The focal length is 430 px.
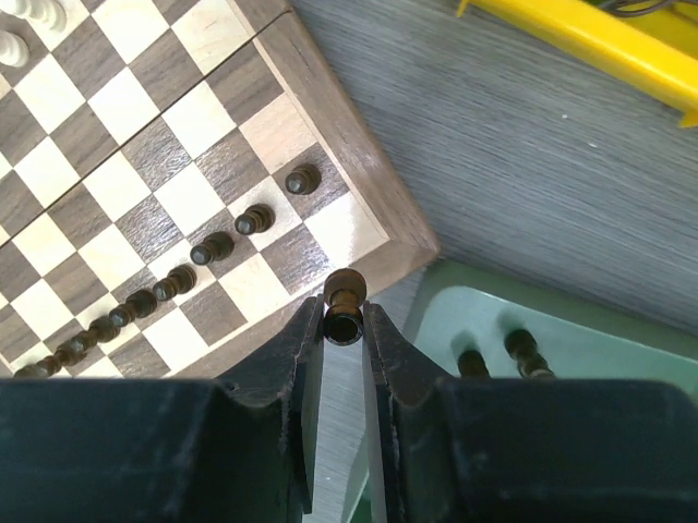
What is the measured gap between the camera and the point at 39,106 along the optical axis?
227 mm

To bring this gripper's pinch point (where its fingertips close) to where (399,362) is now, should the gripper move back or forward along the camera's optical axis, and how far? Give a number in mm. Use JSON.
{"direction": "back", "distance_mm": 59}

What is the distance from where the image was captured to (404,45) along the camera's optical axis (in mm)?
224

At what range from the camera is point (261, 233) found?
0.23 metres

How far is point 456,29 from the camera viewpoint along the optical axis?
0.720ft

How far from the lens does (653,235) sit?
233 mm

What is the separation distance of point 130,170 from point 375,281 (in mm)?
146

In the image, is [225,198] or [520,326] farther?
[520,326]

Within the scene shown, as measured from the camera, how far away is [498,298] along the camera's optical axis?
0.19 m

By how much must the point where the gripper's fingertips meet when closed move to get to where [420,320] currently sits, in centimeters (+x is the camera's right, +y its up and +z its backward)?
(3.6, -1.1, -5.4)

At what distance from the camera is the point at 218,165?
22.5cm

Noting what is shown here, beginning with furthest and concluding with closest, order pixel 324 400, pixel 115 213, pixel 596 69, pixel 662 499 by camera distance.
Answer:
pixel 324 400, pixel 115 213, pixel 596 69, pixel 662 499

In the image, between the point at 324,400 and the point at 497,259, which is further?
the point at 324,400

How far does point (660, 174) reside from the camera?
0.741ft

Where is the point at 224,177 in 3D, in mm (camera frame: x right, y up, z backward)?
(-67, 44, -226)

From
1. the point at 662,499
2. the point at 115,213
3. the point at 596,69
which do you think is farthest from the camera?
the point at 115,213

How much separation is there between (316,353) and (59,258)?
21.7 centimetres

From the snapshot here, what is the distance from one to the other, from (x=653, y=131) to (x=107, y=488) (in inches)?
10.75

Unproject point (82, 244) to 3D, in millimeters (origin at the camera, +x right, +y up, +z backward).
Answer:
(-155, 9, -244)

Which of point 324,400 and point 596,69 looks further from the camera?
point 324,400

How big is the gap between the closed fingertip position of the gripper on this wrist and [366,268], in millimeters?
83

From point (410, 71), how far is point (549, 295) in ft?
0.47

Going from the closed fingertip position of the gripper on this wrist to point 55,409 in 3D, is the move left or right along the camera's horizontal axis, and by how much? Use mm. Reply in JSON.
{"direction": "left", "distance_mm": 20}

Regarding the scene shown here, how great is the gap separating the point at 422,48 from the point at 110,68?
0.532ft

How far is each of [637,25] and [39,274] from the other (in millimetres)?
353

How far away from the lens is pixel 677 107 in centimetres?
21.0

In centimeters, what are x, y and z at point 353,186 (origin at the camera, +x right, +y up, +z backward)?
(0.2, 3.8, -22.0)
